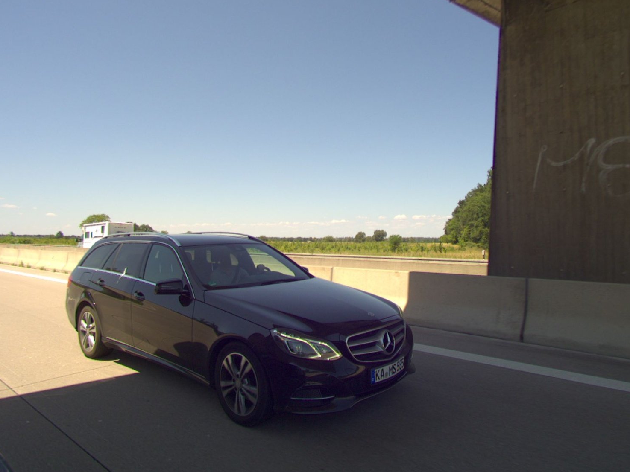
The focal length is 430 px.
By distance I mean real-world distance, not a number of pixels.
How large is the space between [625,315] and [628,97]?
9.46 feet

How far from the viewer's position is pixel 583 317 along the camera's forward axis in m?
5.42

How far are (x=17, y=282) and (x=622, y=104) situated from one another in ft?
54.3

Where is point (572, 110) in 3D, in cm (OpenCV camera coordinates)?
(381, -182, 630)

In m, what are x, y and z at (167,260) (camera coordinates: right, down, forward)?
(-2.40, 0.39, 6.95)

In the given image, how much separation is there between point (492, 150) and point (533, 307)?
2.58m

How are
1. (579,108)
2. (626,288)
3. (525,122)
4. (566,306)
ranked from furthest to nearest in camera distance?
(525,122) → (579,108) → (566,306) → (626,288)

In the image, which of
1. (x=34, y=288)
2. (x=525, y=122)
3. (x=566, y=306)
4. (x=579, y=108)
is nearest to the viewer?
(x=566, y=306)

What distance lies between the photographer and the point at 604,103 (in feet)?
19.7

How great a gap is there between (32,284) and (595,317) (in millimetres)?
15063

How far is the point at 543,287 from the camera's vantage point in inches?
230

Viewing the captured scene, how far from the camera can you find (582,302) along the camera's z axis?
5506 millimetres

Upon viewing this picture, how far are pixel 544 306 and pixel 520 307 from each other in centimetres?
32

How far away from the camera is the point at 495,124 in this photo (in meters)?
6.96

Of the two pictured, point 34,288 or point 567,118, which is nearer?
point 567,118

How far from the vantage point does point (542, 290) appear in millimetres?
5826

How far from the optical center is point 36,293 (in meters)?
11.2

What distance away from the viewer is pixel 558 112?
6372mm

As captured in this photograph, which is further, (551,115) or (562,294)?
(551,115)

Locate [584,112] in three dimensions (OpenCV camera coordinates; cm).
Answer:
(390, -174, 617)

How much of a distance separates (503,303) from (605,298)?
124cm

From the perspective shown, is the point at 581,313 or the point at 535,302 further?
the point at 535,302

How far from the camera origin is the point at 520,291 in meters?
6.01
